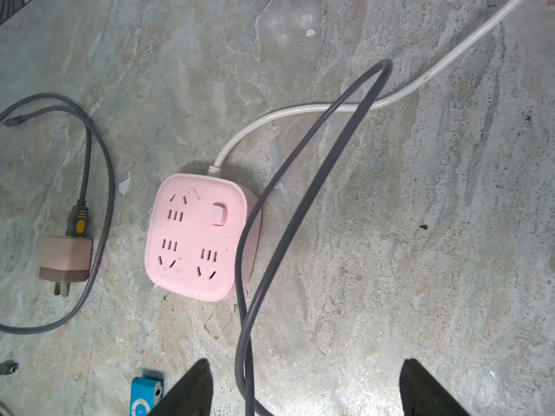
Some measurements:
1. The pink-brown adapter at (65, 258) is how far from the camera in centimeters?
27.6 cm
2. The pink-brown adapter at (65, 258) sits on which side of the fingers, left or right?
Left
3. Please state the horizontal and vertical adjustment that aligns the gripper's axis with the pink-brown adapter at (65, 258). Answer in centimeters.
Left 25.6 cm and down 6.3 cm
